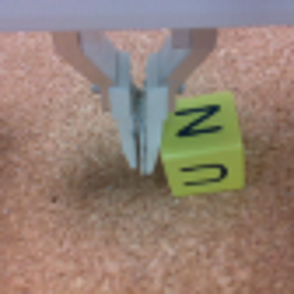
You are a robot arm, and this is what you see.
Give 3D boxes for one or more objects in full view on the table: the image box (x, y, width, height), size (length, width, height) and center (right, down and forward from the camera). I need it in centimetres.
1. yellow letter cube: [161, 91, 84, 105], [3.5, 3.3, 3.7], [2.6, 0.0, 17.5] cm

